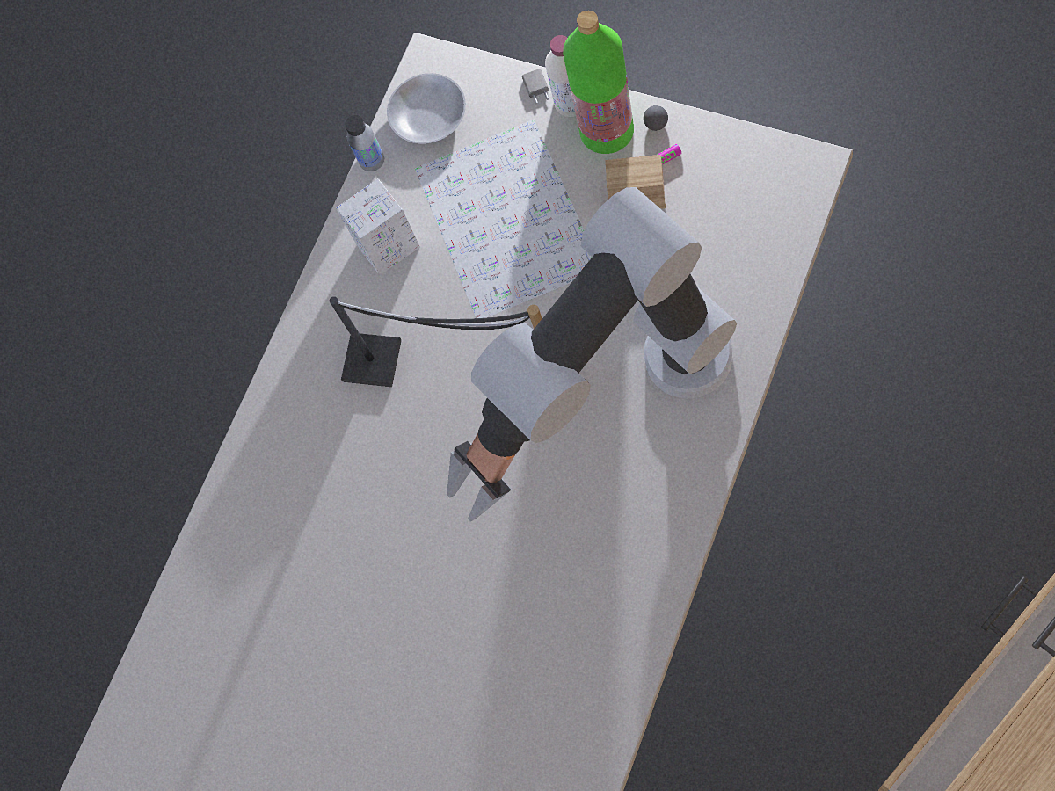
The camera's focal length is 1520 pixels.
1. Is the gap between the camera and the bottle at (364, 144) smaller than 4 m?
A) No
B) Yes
B)
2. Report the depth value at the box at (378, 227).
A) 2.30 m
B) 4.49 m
A)
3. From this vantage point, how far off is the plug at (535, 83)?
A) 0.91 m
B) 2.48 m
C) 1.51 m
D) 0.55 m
B)
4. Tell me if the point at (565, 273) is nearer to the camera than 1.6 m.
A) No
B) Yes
A)
